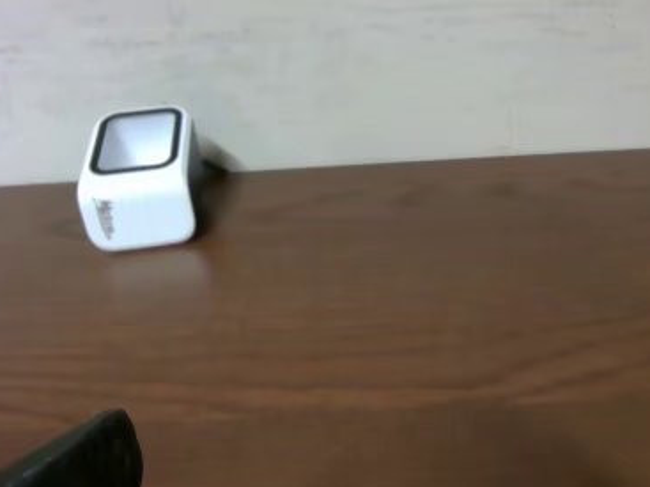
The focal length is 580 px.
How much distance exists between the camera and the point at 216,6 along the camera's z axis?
1.807 feet

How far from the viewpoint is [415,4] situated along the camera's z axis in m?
0.52

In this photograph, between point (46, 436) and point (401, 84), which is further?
point (401, 84)

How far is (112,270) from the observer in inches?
19.33

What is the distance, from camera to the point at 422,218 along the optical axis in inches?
19.57

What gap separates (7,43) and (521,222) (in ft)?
1.68

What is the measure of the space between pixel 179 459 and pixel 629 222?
0.38 metres

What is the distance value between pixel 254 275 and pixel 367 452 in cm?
19.5

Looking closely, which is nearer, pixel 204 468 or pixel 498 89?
pixel 204 468

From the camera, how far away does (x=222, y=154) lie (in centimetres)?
62.5

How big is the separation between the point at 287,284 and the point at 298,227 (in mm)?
85

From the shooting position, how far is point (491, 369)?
0.33 metres

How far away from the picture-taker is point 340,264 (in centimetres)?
45.0

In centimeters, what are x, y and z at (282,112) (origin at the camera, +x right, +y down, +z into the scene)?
(-4.0, -13.2, 59.4)

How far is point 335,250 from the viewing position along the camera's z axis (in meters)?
0.47

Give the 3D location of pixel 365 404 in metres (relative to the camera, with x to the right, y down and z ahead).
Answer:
(0.024, 0.090, 0.322)

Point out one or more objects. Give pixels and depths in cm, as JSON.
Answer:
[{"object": "bare pale wall", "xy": [472, 18], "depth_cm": 52.2}]

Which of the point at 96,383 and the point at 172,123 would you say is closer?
the point at 96,383
